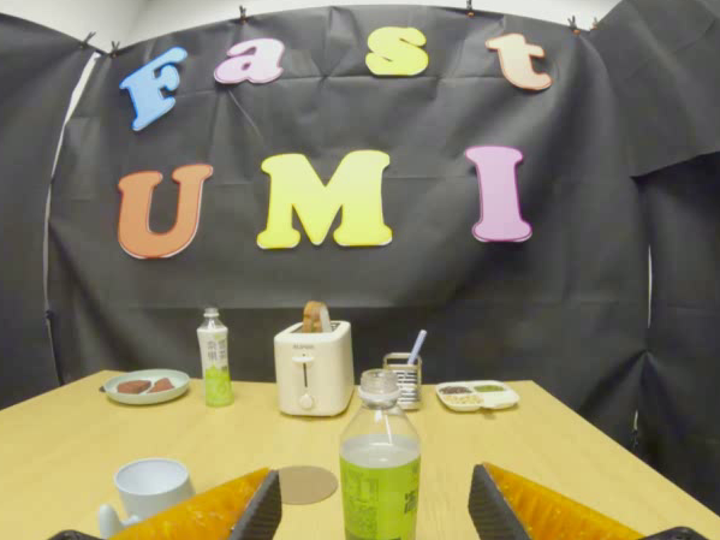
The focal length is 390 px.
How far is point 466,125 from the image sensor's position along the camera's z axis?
0.979 meters

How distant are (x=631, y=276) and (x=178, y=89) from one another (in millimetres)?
1519

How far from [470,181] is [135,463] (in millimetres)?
974

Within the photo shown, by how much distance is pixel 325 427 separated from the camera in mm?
592

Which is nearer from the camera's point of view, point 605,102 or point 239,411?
point 239,411

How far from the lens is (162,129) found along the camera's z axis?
1027mm

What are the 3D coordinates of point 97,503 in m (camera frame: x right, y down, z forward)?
(-0.311, 0.287, 0.281)

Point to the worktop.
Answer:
[33,466]

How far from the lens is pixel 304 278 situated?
971 millimetres

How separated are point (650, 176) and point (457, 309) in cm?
71.8

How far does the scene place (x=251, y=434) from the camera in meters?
0.557

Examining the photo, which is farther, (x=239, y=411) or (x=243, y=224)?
(x=243, y=224)

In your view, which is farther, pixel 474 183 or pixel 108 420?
pixel 474 183

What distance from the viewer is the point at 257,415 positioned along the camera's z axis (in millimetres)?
654

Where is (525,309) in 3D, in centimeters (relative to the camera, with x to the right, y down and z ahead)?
(42.5, 10.9, 92.8)

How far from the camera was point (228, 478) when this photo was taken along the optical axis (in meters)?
0.399

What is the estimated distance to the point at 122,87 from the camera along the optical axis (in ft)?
3.419

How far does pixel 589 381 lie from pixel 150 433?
105.5 centimetres
